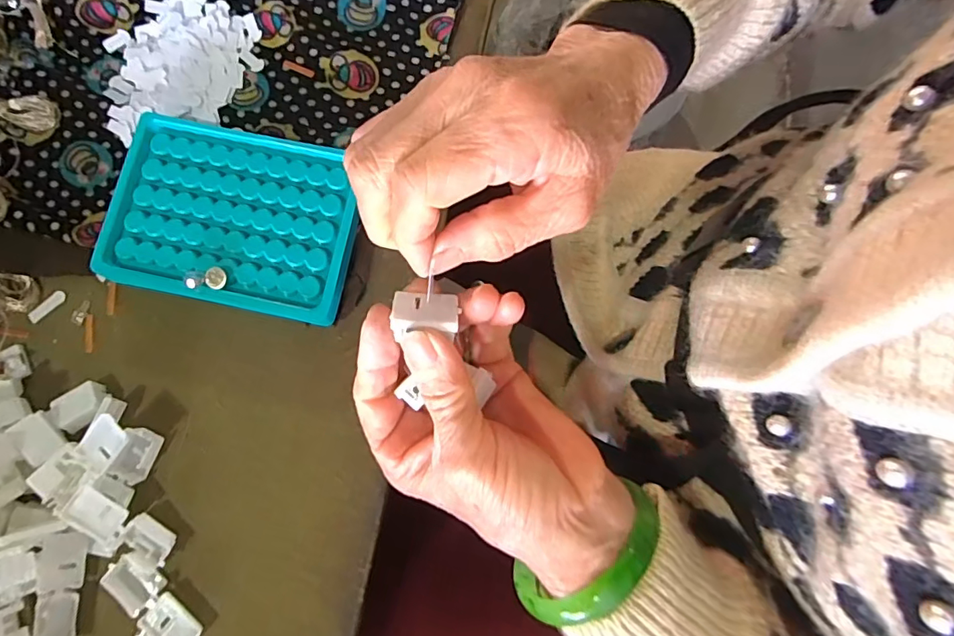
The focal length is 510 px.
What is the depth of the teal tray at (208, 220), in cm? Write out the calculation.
Edges: (112, 194), (354, 242)
Real size ≈ 14.0 cm
Size in pixels = √((354 - 112)² + (242 - 194)²) = 247 px
Depth = focal length × real size / size in pixels = 510 × 14.0 / 247 = 28.9 cm
